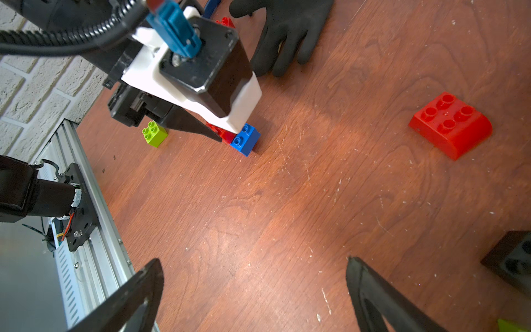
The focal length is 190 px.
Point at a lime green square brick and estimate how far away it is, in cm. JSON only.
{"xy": [154, 133], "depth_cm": 32.3}
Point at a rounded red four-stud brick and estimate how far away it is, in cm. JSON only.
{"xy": [451, 125], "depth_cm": 15.7}
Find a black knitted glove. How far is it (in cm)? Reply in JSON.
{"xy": [287, 34], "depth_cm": 26.2}
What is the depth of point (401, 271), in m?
0.157
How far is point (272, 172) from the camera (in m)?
0.230
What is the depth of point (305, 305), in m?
0.178
